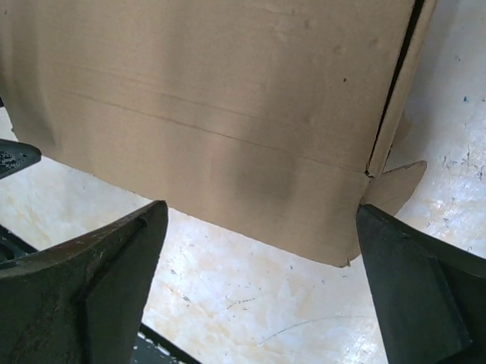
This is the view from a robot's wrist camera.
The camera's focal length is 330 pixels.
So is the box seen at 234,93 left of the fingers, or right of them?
Left

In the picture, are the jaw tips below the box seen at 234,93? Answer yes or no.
Yes

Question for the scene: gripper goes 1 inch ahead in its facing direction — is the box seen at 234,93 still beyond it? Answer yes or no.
Yes

